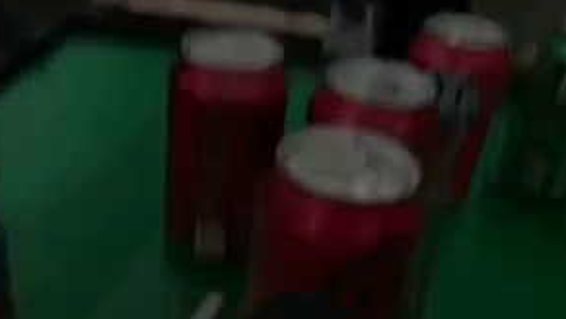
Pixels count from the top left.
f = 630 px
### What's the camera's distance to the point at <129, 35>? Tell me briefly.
That's 715 mm.

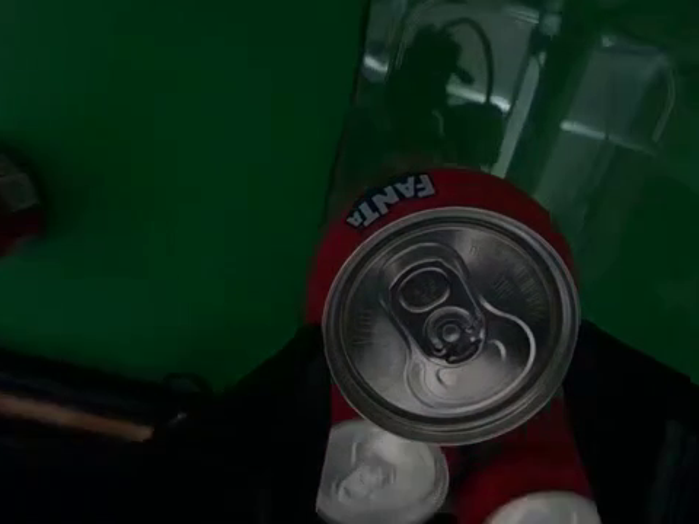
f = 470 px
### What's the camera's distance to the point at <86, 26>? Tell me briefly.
That's 253 mm.

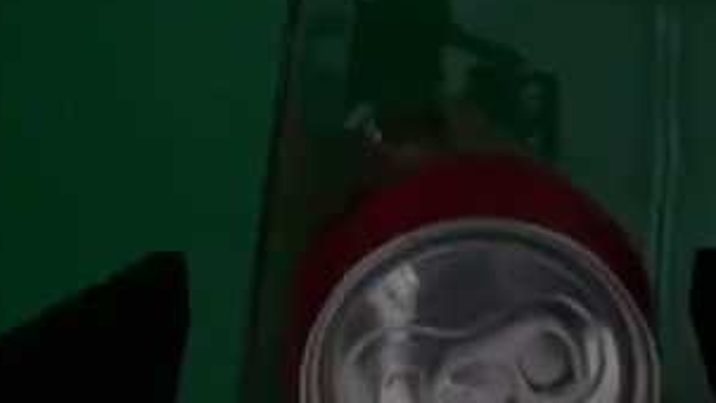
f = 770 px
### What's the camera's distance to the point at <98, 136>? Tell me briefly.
That's 250 mm.

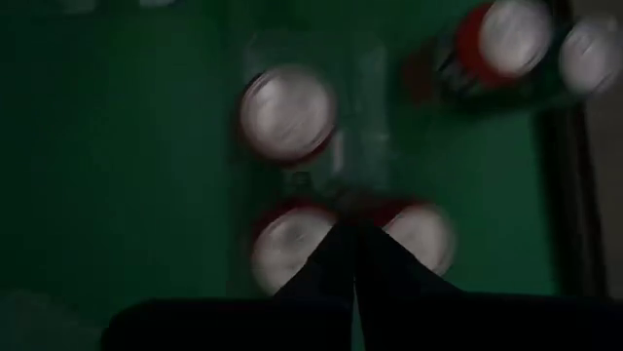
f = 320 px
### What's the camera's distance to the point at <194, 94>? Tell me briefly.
That's 311 mm.

